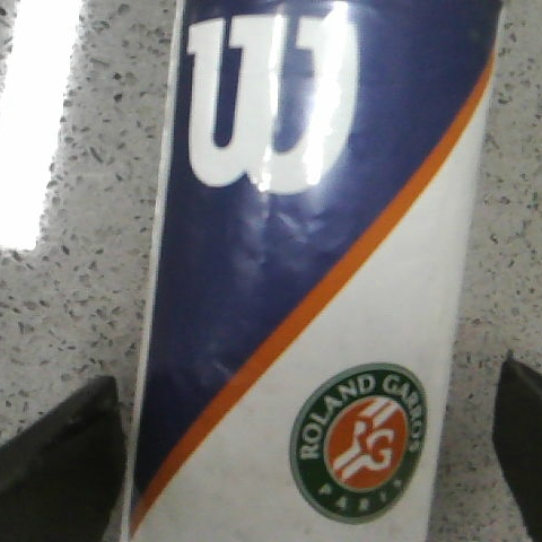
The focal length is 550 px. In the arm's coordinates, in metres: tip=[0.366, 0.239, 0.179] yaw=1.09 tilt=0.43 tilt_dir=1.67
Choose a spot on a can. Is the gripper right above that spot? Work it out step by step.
Can: at (326, 119)
Spot straight below the gripper: (313, 410)
Offset right in the image ≈ -0.007 m (measured parallel to the ground, though from here the point appears right of the landing spot)
Offset up in the image ≈ 0.056 m
Image right, in the arm's axes = (cos(yaw), sin(yaw)) = (cos(1.09), sin(1.09)) = (0.462, 0.887)
Image up, in the arm's axes = (-sin(yaw), cos(yaw)) = (-0.887, 0.462)
Move = offset right * image right + offset up * image up = -0.007 * (0.462, 0.887) + 0.056 * (-0.887, 0.462) = (-0.053, 0.020) m
New position = tip + move = (0.366, 0.239) + (-0.053, 0.020) = (0.313, 0.259) m
Length of the move = sqrt((-0.053)^2 + 0.020^2) = 0.057 m
Lined up (within 0.02 m)? 0.057 >= 0.02, so no
